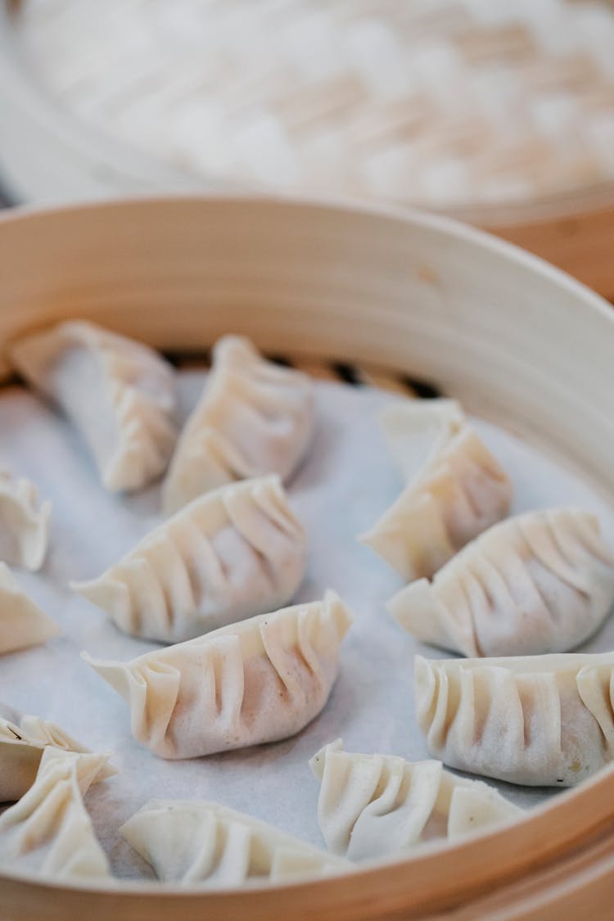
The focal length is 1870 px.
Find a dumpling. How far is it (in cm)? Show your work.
Location: (235, 682)
Edges: (132, 716), (350, 623)
Apparent size = sqrt((350 - 132)^2 + (716 - 623)^2) = 237 px
Actual size: about 7.3 cm
Depth = focal length * actual size / apparent size = 1870 * 7.3 / 237 = 57.6 cm
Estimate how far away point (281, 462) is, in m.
0.68
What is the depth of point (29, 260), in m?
0.70
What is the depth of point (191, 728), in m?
0.57
